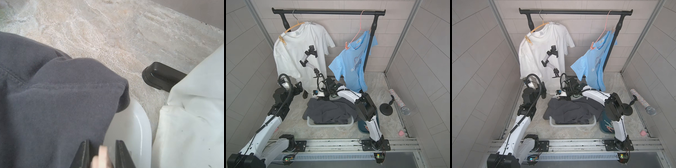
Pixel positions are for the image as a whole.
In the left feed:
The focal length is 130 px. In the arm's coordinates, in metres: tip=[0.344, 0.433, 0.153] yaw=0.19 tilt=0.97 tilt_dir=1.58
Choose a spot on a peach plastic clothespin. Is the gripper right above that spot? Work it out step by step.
Peach plastic clothespin: at (102, 164)
Going straight down, the gripper lands at: (102, 147)
Offset right in the image ≈ -0.006 m
Offset up in the image ≈ -0.007 m
Image right, in the arm's axes = (cos(yaw), sin(yaw)) = (cos(0.19), sin(0.19)) = (0.982, 0.189)
Image up, in the arm's axes = (-sin(yaw), cos(yaw)) = (-0.189, 0.982)
Move = offset right * image right + offset up * image up = -0.006 * (0.982, 0.189) + (-0.007) * (-0.189, 0.982) = (-0.005, -0.008) m
New position = tip + move = (0.344, 0.433) + (-0.005, -0.008) = (0.339, 0.425) m
Length of the move = sqrt((-0.005)^2 + (-0.008)^2) = 0.009 m
Lined up (within 0.02 m)? 0.009 < 0.02, so yes
